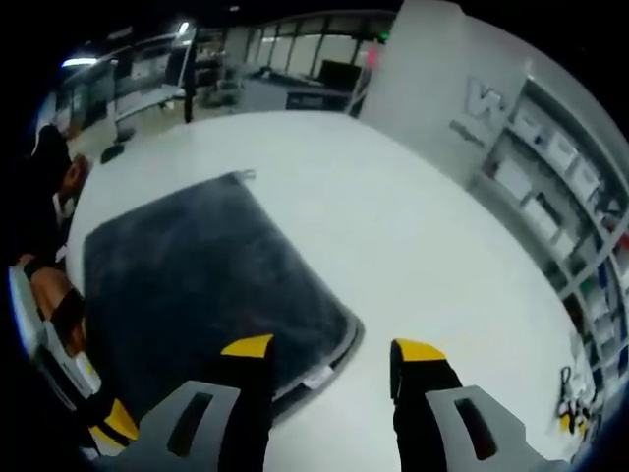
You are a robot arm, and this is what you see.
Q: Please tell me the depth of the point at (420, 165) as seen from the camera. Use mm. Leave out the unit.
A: 697
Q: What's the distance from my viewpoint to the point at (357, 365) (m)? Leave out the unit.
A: 0.203
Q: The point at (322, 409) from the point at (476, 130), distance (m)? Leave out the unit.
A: 2.596
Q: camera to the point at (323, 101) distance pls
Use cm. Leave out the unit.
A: 207.7
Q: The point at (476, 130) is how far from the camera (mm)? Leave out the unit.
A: 1592
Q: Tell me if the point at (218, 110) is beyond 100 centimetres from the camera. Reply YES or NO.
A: YES
